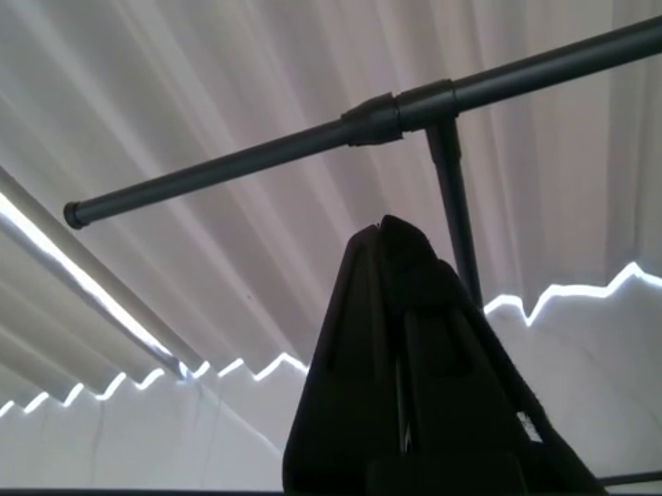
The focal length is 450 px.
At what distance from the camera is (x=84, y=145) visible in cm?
102.2

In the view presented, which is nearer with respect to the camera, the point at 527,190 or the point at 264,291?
the point at 527,190

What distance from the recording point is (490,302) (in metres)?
1.409

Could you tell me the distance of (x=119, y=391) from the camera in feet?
5.647

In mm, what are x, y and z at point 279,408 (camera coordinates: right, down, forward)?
(-167, 525, 1453)

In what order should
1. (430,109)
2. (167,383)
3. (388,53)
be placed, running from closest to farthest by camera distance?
(430,109) → (388,53) → (167,383)

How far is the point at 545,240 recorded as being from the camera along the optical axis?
1.236 meters

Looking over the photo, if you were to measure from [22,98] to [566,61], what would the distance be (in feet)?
3.467

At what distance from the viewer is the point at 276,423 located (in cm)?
141.8

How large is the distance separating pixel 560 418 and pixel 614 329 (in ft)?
1.052

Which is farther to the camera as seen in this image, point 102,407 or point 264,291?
point 102,407

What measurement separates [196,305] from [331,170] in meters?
0.665

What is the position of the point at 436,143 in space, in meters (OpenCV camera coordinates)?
(0.072, -0.071, 0.303)

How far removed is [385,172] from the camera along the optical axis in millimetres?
1085

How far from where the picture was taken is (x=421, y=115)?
0.942ft

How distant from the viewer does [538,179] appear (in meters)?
1.091

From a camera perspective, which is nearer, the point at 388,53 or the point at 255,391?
the point at 388,53

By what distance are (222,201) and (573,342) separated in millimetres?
1065

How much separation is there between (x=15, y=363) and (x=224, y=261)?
0.997 meters

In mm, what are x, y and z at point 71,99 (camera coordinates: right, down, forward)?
(-547, -313, 947)

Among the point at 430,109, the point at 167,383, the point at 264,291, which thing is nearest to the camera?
the point at 430,109

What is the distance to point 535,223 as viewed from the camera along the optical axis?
3.915ft

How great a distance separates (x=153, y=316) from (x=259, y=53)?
0.953m
